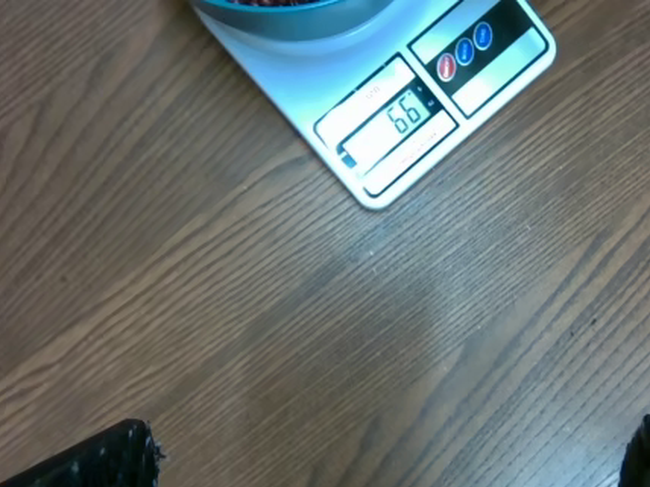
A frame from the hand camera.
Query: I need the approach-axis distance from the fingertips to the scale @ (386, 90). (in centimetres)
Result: 23.3 cm.
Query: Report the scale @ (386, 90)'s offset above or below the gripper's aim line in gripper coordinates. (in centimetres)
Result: Up 4.2 cm.
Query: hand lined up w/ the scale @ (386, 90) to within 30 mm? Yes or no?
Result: No.
